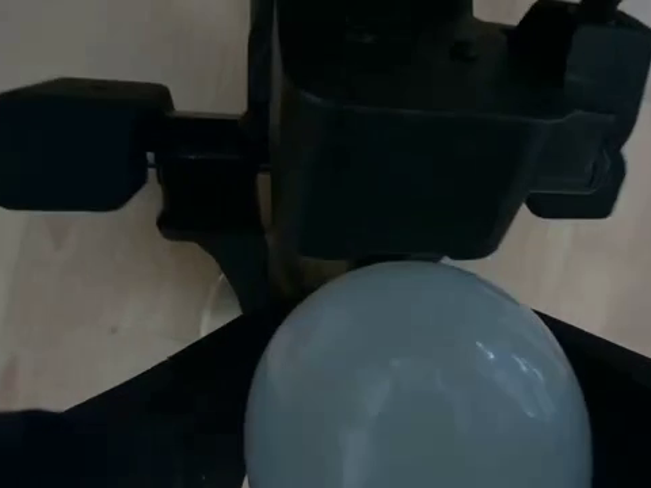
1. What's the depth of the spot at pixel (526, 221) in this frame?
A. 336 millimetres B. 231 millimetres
B
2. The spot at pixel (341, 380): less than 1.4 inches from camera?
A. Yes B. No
B
